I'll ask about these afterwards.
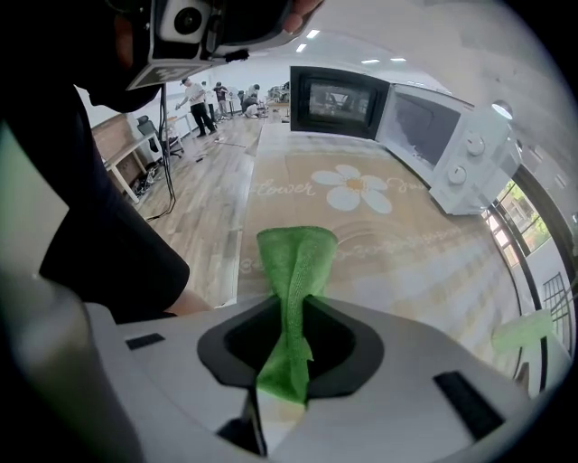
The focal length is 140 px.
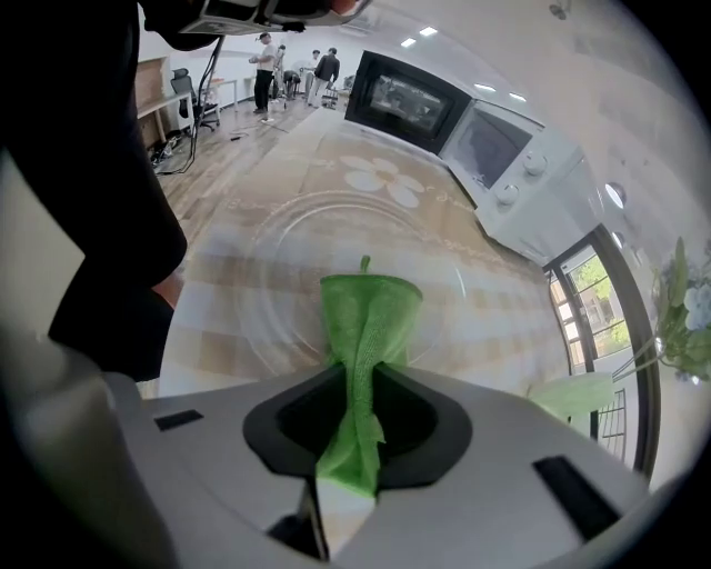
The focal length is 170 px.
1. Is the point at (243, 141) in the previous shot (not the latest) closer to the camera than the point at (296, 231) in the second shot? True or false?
false
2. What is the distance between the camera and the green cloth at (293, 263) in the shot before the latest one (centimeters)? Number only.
10.9
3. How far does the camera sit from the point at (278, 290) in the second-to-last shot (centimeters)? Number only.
10.2
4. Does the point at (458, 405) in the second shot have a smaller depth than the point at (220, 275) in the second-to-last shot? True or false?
true
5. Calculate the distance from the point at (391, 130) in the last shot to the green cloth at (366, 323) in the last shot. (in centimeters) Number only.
63.1
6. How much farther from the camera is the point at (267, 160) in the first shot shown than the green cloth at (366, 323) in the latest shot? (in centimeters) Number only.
22.5
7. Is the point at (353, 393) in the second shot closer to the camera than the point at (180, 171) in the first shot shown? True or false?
true
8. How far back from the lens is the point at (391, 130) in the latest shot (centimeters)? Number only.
43.7
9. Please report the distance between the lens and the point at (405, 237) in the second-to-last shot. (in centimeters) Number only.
19.2
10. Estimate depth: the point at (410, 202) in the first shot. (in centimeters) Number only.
24.8
